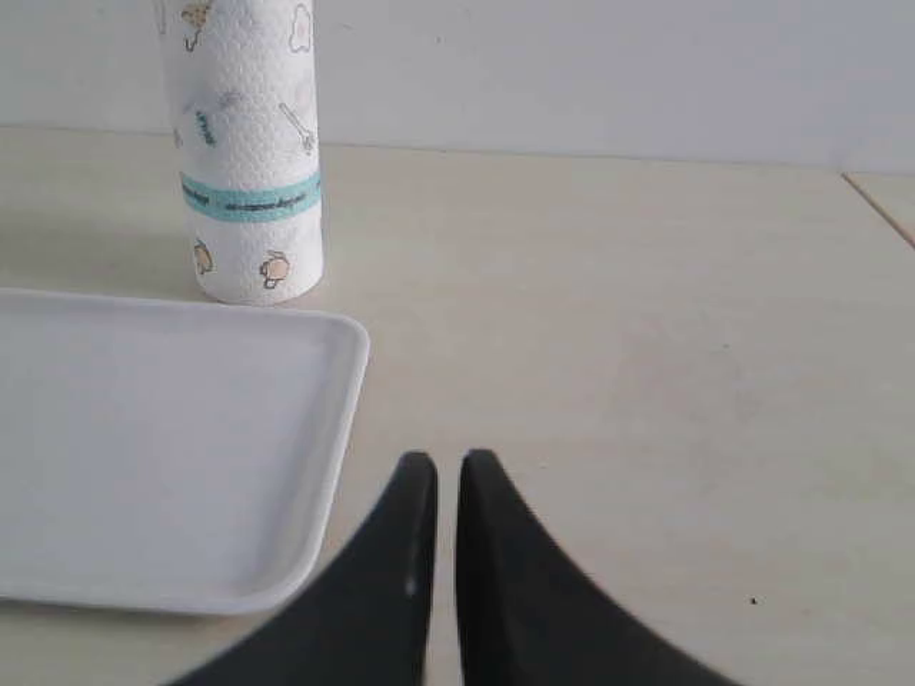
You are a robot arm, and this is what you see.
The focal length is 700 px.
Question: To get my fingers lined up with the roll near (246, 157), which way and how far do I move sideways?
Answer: 4.4 in to the left

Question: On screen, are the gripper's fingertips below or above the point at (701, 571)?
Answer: above

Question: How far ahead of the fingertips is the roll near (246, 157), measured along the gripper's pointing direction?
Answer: 11.8 in

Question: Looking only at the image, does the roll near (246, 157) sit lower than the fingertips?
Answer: no

